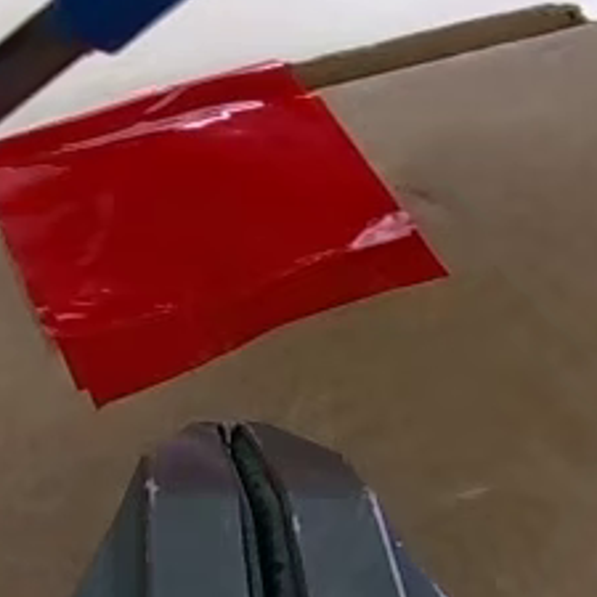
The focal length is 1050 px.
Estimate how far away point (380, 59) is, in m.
0.141
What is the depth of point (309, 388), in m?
0.112
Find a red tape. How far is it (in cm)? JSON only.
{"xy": [176, 221], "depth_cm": 12.8}
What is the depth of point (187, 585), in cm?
7.0
